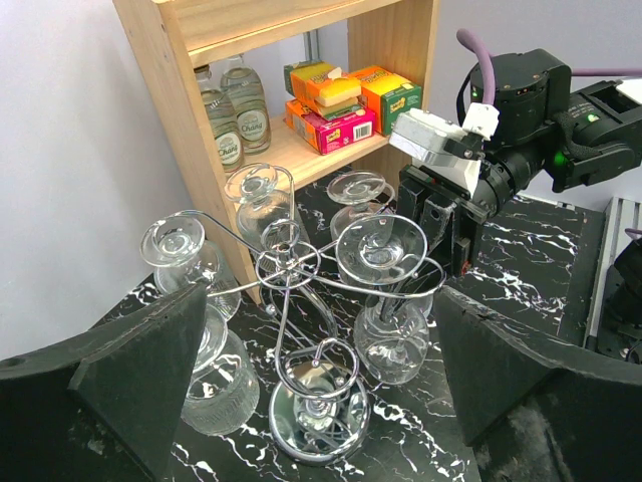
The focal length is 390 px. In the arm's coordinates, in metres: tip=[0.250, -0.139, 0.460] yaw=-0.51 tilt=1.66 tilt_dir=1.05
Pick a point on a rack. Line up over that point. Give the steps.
Rack: pixel (177, 35)
Going straight down, the gripper lands: below the picture
Offset right in the picture ≈ -0.144 m
Offset up in the picture ≈ 0.327 m
Picture right, in the arm's axes = (cos(yaw), sin(yaw)) = (cos(-0.51), sin(-0.51)) = (0.873, -0.488)
Picture up, in the arm's axes = (-sin(yaw), cos(yaw)) = (0.488, 0.873)
Move = offset right × picture right + offset up × picture up = -0.144 × (0.873, -0.488) + 0.327 × (0.488, 0.873) = (0.034, 0.356) m
New position = tip + move = (0.250, -0.139) + (0.034, 0.356) = (0.284, 0.217) m
Length of the move = √(0.034² + 0.356²) = 0.358 m
Already lined up (within 0.02 m)? 0.358 ≥ 0.02, so no
